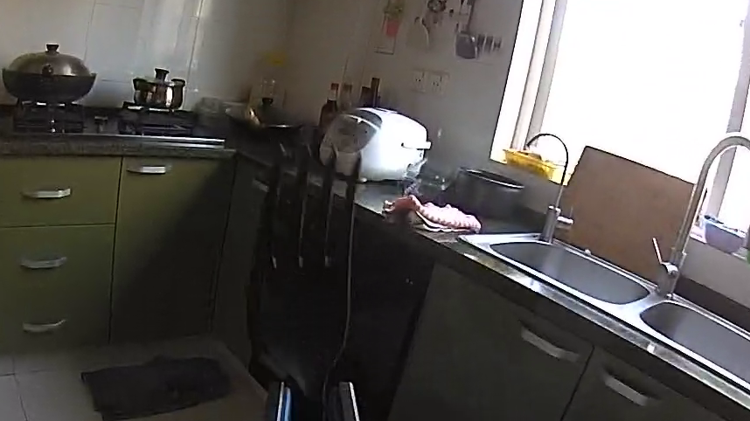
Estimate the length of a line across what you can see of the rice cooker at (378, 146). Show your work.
Real size ≈ 30.7 cm
Opposite edges: (329, 127), (422, 164)
Apparent size = √((422 − 329)² + (164 − 127)²) = 100 px
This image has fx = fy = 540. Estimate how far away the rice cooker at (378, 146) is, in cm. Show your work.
Distance = focal length × real size / apparent size = 540 × 30.7 / 100 = 165.8 cm
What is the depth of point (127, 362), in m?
1.85
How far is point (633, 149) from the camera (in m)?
1.35
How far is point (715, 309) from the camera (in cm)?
105.1
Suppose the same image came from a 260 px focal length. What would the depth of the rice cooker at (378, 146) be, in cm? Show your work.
Distance = focal length × real size / apparent size = 260 × 30.7 / 100 = 79.8 cm
